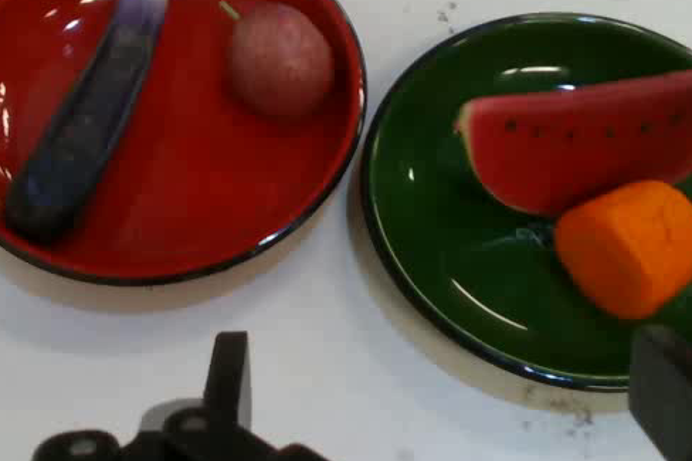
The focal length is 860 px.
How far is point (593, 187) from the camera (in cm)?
43.7
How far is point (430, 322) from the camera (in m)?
0.426
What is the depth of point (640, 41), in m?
0.490
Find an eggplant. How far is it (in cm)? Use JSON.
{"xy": [85, 121], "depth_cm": 46.8}
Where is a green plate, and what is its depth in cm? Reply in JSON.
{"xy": [448, 263], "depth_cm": 45.3}
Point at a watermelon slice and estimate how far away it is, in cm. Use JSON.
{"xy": [597, 142], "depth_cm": 41.7}
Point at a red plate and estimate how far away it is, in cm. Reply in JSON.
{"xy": [180, 221], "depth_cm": 48.0}
